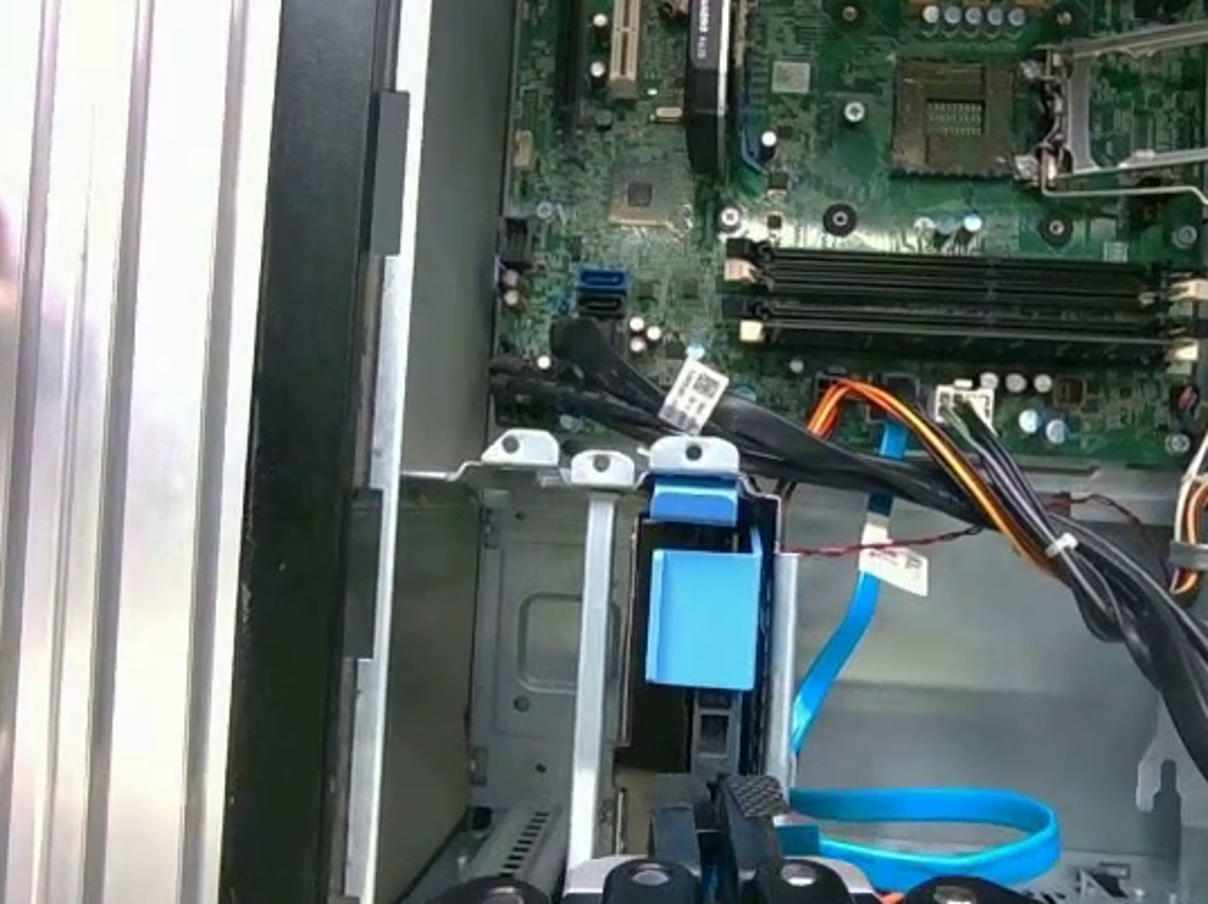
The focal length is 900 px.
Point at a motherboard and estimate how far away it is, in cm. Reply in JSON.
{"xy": [925, 174], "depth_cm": 31.2}
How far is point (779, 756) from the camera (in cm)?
18.3
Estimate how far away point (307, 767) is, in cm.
16.1
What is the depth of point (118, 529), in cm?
34.9
